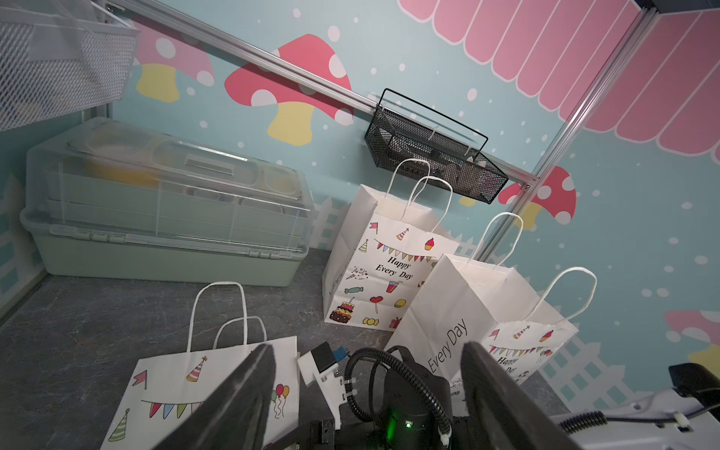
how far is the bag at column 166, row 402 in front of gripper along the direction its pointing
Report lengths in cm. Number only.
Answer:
13.7
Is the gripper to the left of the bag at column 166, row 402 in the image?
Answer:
No
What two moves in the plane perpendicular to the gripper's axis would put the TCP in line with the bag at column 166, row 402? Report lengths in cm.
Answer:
26.9 to the left / 27.5 down
